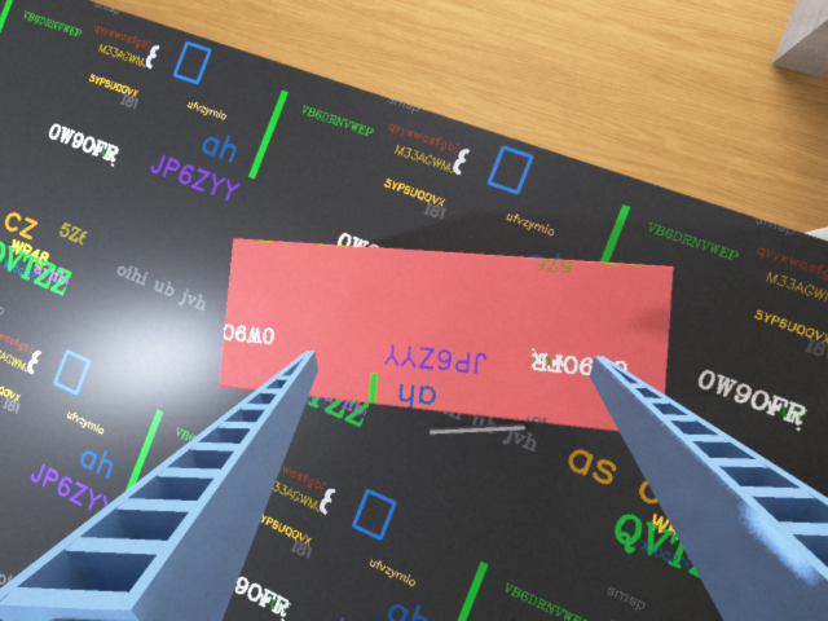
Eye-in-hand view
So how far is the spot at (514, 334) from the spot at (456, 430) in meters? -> 0.110 m.
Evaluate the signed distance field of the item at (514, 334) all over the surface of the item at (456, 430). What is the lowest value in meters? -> 0.024 m.
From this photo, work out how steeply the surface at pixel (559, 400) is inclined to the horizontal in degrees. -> 0 degrees.
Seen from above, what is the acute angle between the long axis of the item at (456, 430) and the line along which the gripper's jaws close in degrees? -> 6 degrees.
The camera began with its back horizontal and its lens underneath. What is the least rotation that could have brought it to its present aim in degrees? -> 6 degrees.
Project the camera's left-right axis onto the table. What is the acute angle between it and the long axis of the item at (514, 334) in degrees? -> 5 degrees.
